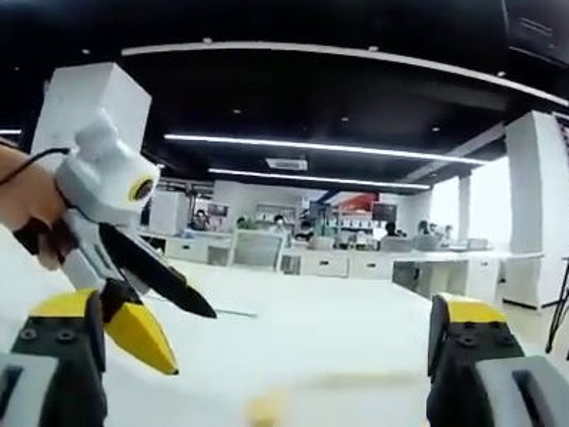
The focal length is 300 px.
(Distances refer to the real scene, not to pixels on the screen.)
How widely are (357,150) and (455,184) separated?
2176mm

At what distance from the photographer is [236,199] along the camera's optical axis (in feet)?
17.328

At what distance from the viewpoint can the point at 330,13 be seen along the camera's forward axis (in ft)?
6.990

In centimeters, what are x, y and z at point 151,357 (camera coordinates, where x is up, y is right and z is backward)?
(-8.4, -7.2, -14.5)

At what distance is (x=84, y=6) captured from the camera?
187.5 cm

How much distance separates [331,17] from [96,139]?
2.638m

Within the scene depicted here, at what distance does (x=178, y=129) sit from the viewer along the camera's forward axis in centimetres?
489.1

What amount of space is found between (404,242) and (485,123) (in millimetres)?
2218

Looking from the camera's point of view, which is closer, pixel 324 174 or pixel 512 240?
pixel 512 240

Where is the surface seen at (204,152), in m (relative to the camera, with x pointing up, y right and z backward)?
(1.074, -1.419, -5.138)

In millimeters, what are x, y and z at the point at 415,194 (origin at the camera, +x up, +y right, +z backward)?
(283, 2479, -5306)

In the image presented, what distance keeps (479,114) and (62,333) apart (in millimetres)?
4671

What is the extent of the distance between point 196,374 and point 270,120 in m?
4.375

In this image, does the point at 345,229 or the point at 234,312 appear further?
the point at 345,229

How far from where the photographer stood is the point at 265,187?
526.3 cm

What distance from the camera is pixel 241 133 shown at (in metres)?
4.926

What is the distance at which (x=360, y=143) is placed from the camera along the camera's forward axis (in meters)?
4.991

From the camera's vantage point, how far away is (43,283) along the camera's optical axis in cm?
43.9

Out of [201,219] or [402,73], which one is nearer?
[402,73]

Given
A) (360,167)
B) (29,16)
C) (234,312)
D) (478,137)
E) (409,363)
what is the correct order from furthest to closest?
(360,167)
(478,137)
(29,16)
(234,312)
(409,363)

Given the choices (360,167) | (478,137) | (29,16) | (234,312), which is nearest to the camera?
(234,312)

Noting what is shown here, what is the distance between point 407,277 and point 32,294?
377.9 centimetres

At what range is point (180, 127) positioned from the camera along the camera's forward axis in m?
4.839
